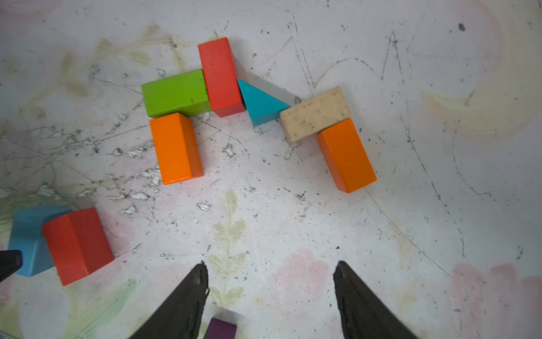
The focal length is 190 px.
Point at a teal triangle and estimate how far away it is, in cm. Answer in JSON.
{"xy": [264, 106], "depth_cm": 17.7}
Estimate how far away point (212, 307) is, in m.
0.21
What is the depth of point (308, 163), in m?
0.21
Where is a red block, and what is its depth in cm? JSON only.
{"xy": [80, 249], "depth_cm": 18.2}
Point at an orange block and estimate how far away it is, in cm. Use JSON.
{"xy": [347, 159], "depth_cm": 17.5}
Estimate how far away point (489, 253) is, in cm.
20.1
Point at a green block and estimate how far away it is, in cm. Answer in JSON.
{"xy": [174, 94], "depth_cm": 18.0}
